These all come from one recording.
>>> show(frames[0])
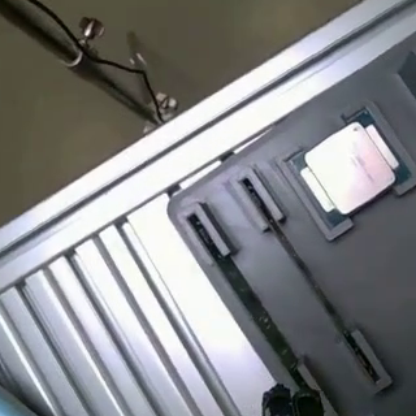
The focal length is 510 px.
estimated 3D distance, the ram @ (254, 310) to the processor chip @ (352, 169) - 100 mm
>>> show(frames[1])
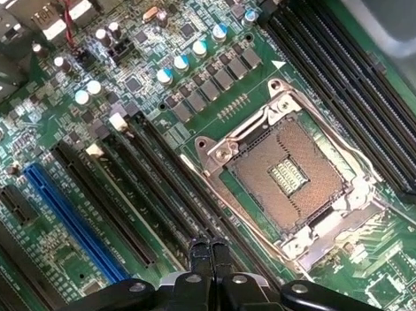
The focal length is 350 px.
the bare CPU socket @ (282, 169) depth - 208 mm
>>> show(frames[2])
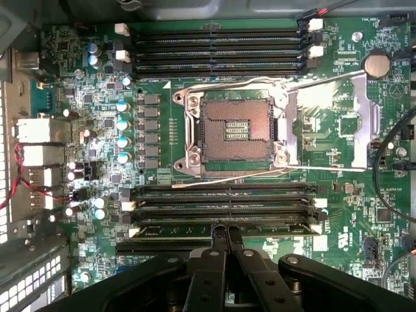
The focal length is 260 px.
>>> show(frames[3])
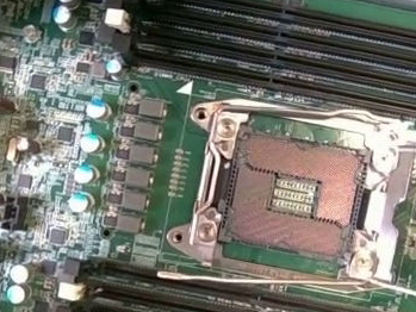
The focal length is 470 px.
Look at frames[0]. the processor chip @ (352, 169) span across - 37 mm
